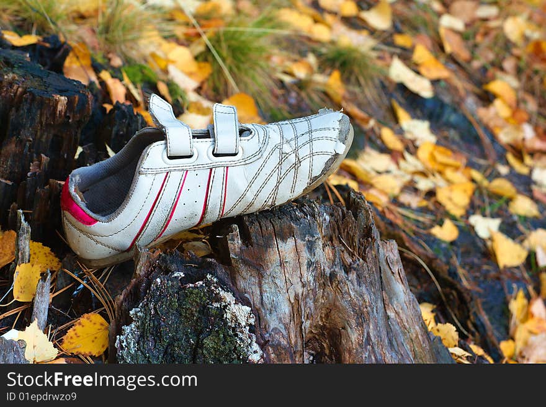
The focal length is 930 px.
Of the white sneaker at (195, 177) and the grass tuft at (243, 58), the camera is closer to the white sneaker.
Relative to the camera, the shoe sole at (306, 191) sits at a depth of 844 millimeters.
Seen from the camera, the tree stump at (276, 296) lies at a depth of 779 millimeters.
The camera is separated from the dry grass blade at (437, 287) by 1034 millimeters.
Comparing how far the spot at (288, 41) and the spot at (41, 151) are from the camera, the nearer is the spot at (41, 151).
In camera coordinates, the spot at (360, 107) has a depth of 1324 millimeters.
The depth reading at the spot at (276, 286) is 782 millimeters.
